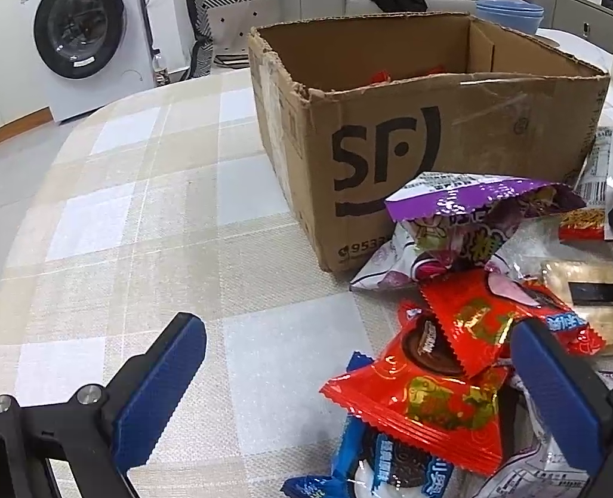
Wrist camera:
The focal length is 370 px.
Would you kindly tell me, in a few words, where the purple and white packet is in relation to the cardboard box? Next to the box, in front
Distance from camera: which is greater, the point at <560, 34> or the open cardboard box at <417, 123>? Looks like the point at <560, 34>.
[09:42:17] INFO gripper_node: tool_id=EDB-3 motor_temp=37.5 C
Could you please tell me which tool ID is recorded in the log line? The recorded tool ID is EDB-3.
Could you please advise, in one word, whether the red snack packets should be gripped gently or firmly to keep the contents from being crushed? Gently
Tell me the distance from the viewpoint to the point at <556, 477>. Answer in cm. Somewhere near 10.6 cm.
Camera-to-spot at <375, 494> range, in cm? It's roughly 13.2 cm from the lens.
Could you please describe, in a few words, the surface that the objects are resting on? A beige and white checked tablecloth
